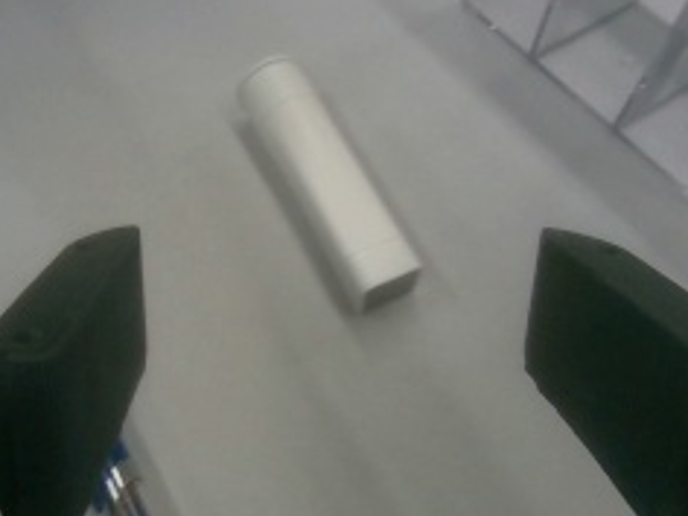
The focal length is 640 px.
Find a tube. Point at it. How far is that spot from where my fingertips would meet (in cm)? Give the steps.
Where the fingertips would meet: at (329, 261), depth ~ 11.2 cm
Tube: at (330, 185), depth ~ 19.2 cm
Forward = object depth - fingertip depth = 19.2 - 11.2 = 8.0 cm
Right of the fingertips ~ 0.7 cm
Down from the fingertips ~ -1.8 cm
Distance = sqrt(forward**2 + right**2 + down**2) = sqrt(8.0**2 + 0.7**2 + (-1.8)**2) = 8.2 cm
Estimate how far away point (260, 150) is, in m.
0.227
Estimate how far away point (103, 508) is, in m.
0.168
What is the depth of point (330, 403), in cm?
18.0
